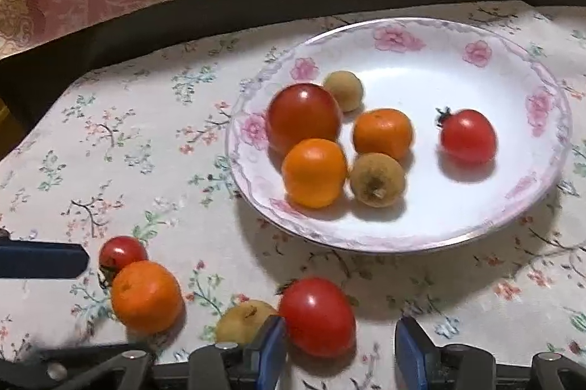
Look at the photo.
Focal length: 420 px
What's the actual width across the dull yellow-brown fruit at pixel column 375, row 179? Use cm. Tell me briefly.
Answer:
I'd say 2.6 cm.
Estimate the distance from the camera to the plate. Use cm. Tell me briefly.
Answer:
The depth is 25.8 cm.
